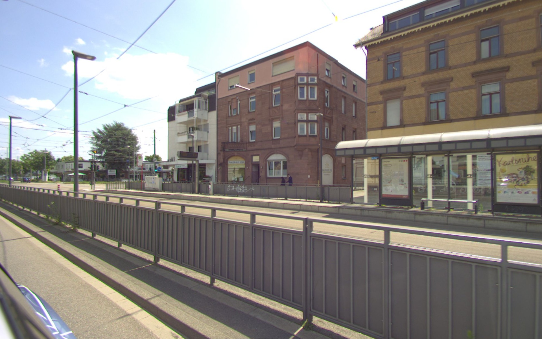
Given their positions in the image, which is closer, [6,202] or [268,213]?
[268,213]

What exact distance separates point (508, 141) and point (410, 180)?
12.8 feet

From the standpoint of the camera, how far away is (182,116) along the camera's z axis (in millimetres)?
38530

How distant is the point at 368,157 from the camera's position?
13.6m

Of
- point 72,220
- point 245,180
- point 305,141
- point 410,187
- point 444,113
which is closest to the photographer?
point 72,220

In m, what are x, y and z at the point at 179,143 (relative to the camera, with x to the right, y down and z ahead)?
(-12.09, -3.36, 39.19)

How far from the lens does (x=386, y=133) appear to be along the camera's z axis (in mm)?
22479

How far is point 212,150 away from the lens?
37130mm

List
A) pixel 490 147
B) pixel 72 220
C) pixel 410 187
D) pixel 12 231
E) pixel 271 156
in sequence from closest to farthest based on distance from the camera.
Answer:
pixel 72 220
pixel 12 231
pixel 490 147
pixel 410 187
pixel 271 156

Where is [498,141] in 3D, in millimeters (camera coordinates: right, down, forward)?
(7416, -839, 9000)

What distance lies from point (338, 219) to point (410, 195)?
355cm

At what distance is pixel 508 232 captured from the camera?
8375 mm

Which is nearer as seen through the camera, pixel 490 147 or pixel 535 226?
pixel 535 226

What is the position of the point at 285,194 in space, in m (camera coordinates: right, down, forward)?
(1.14, 1.51, 16.79)

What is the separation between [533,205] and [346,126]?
25.2 m

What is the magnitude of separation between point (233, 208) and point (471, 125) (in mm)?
16663

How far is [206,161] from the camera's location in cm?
3764

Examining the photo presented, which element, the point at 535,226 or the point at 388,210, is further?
the point at 388,210

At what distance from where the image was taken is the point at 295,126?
92.9 feet

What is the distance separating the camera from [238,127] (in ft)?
112

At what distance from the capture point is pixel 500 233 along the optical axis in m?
8.32

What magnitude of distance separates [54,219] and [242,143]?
25953 mm

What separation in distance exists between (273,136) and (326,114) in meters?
6.16
